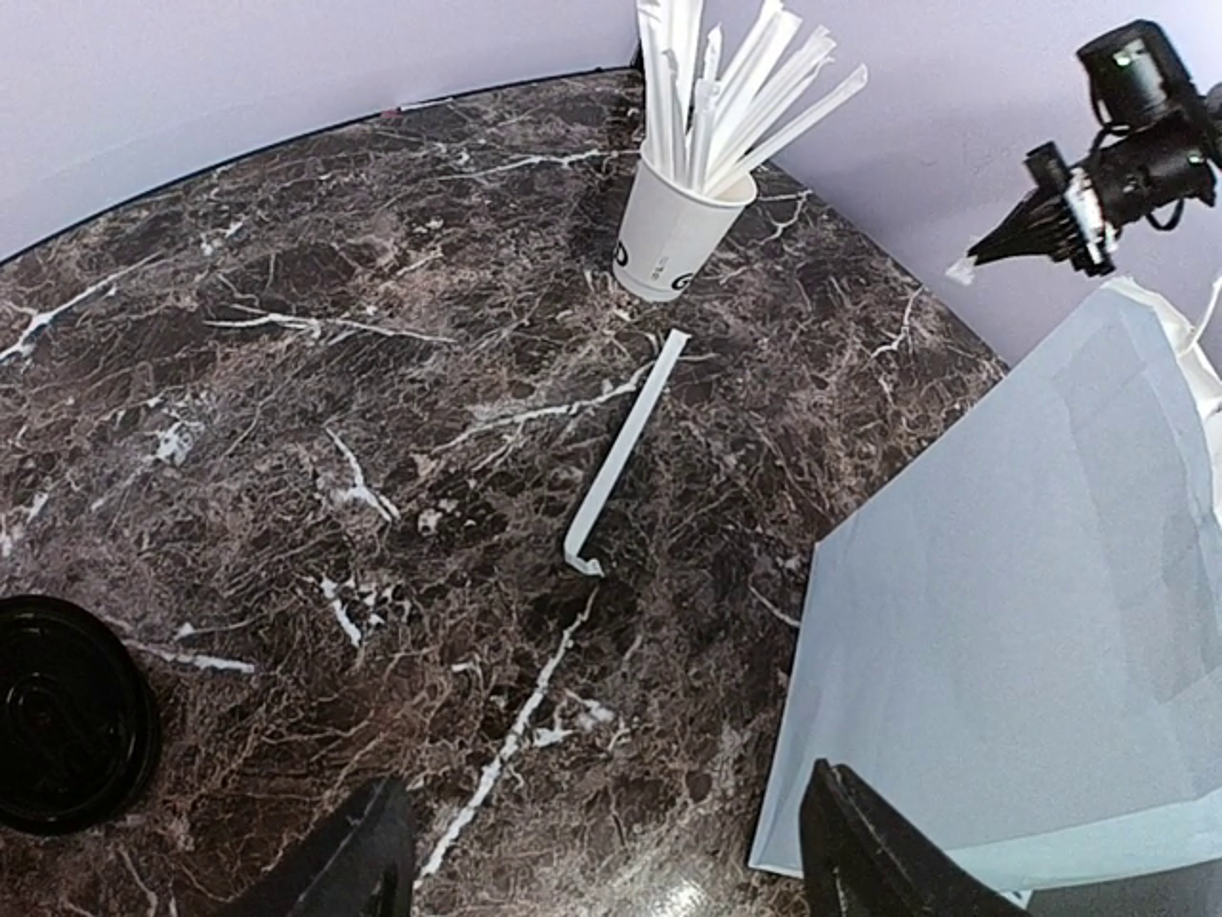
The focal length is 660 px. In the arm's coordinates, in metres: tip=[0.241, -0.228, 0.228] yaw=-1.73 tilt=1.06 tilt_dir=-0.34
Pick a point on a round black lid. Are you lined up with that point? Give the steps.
Round black lid: pixel (79, 707)
Spot straight below the gripper: (463, 841)
Gap right in the image ≈ -0.161 m
Gap up in the image ≈ 0.021 m
Image right, in the arm's axes = (cos(yaw), sin(yaw)) = (cos(-1.73), sin(-1.73)) = (-0.159, -0.987)
Image up, in the arm's axes = (-sin(yaw), cos(yaw)) = (0.987, -0.159)
Move = gap right × image right + gap up × image up = -0.161 × (-0.159, -0.987) + 0.021 × (0.987, -0.159) = (0.046, 0.156) m
Target = tip + move = (0.241, -0.228) + (0.046, 0.156) = (0.287, -0.072) m
Length of the move = √(0.046² + 0.156²) = 0.163 m
Lined up (within 0.02 m)? 0.163 ≥ 0.02, so no
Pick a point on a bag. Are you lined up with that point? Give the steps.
Bag: pixel (1007, 660)
Spot straight below the gripper: (463, 841)
Gap right in the image ≈ 0.168 m
Gap up in the image ≈ 0.045 m
Image right, in the arm's axes = (cos(yaw), sin(yaw)) = (cos(-1.73), sin(-1.73)) = (-0.159, -0.987)
Image up, in the arm's axes = (-sin(yaw), cos(yaw)) = (0.987, -0.159)
Move = gap right × image right + gap up × image up = 0.168 × (-0.159, -0.987) + 0.045 × (0.987, -0.159) = (0.018, -0.173) m
Target = tip + move = (0.241, -0.228) + (0.018, -0.173) = (0.259, -0.401) m
Length of the move = √(0.018² + (-0.173)²) = 0.174 m
Lined up (within 0.02 m)? 0.174 ≥ 0.02, so no
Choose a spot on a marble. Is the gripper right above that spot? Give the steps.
Marble: pixel (319, 383)
Spot straight below the gripper: (463, 841)
Gap right in the image ≈ -0.111 m
Gap up in the image ≈ 0.244 m
Image right, in the arm's axes = (cos(yaw), sin(yaw)) = (cos(-1.73), sin(-1.73)) = (-0.159, -0.987)
Image up, in the arm's axes = (-sin(yaw), cos(yaw)) = (0.987, -0.159)
Move = gap right × image right + gap up × image up = -0.111 × (-0.159, -0.987) + 0.244 × (0.987, -0.159) = (0.258, 0.071) m
Target = tip + move = (0.241, -0.228) + (0.258, 0.071) = (0.499, -0.157) m
Length of the move = √(0.258² + 0.071²) = 0.268 m
Lined up (within 0.02 m)? 0.268 ≥ 0.02, so no
